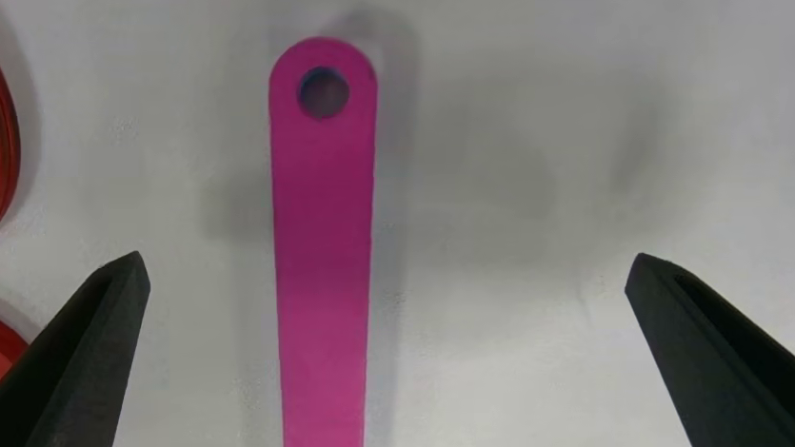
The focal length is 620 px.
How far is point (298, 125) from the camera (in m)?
0.12
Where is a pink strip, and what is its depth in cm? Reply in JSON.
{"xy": [321, 287], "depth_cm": 13.1}
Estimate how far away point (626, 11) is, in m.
0.12
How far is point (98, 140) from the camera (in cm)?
12.7
